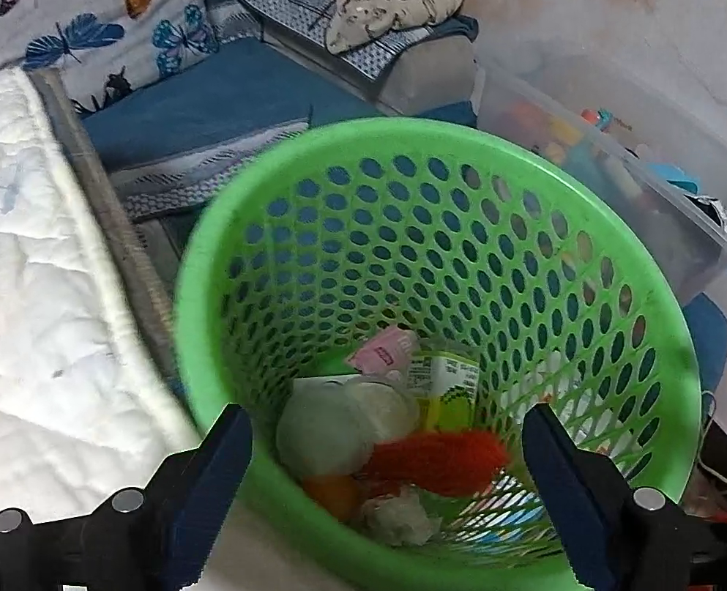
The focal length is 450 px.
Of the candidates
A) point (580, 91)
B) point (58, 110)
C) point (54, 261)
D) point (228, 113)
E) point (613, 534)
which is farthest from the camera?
point (228, 113)

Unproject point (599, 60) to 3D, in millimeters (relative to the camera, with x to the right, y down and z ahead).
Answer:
(412, -416, 637)

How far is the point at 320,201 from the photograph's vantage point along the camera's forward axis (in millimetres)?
268

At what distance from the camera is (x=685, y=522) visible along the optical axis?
0.060 m

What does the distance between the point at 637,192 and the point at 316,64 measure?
2.495ft

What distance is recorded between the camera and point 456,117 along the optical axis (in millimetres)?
864

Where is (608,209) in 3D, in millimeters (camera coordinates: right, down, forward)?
(160, -57, 262)

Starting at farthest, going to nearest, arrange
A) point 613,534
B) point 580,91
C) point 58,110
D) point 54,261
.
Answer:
point 580,91
point 58,110
point 54,261
point 613,534

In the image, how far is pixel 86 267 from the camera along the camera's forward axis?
18.7 cm

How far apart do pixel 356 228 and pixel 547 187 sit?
133 millimetres

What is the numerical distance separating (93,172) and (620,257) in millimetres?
345

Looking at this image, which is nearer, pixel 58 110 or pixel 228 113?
pixel 58 110

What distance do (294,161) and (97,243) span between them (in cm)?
11.3

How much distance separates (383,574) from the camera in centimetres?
12.6

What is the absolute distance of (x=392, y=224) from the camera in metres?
0.319

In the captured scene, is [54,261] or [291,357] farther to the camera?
[291,357]

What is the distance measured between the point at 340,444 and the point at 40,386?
216mm

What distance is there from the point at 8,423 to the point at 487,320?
339 mm

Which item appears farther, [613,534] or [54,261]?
[54,261]

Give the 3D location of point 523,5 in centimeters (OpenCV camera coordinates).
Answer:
(30.3, -56.4, 70.4)

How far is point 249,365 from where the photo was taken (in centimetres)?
26.6

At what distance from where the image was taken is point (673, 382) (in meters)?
0.203

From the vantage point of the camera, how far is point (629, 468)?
198mm
